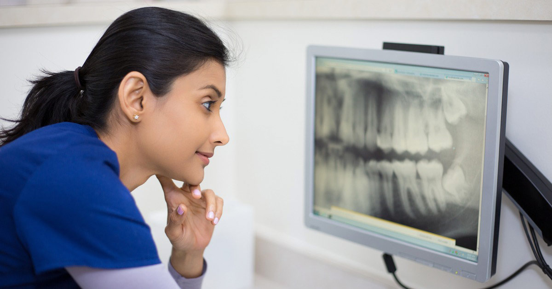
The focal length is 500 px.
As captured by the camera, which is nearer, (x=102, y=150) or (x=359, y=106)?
(x=102, y=150)

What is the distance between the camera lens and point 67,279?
2.44ft

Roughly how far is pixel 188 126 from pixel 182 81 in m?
0.07

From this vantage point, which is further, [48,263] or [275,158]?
[275,158]

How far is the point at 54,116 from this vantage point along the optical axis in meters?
0.82

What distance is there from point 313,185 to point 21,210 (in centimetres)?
58

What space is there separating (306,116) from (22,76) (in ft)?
2.04

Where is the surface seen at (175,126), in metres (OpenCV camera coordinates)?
(-0.15, -0.03, 0.74)

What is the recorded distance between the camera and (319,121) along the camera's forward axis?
1.00 metres

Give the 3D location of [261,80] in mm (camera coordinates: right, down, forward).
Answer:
(-40, -181, 1437)

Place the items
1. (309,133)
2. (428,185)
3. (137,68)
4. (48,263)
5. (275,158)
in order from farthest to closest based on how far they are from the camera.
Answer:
1. (275,158)
2. (309,133)
3. (428,185)
4. (137,68)
5. (48,263)

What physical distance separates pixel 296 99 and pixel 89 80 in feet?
2.15

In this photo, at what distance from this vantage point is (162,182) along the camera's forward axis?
0.98 m

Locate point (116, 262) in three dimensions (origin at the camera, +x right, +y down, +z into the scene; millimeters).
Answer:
(-192, 142, 608)

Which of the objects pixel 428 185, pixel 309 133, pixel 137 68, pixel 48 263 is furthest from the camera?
pixel 309 133

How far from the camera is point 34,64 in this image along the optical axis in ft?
3.64

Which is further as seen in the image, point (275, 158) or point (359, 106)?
point (275, 158)

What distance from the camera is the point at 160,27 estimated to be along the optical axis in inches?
29.1

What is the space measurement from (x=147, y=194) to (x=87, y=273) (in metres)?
0.76

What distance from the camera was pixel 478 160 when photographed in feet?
2.61

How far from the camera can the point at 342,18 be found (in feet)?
3.85

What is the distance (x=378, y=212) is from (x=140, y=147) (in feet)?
1.48

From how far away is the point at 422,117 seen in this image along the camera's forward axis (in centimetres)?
85
